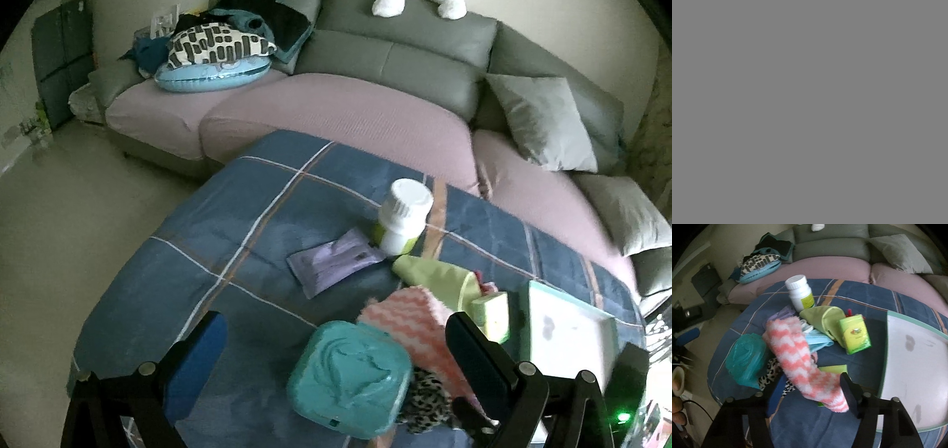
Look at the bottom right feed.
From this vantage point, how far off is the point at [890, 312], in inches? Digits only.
6.8

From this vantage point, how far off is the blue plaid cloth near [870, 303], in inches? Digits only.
9.2

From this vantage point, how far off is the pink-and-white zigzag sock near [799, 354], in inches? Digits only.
4.6

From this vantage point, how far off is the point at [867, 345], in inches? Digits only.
6.4

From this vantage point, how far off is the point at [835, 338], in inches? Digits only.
7.4

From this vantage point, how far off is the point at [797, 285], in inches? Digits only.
8.2

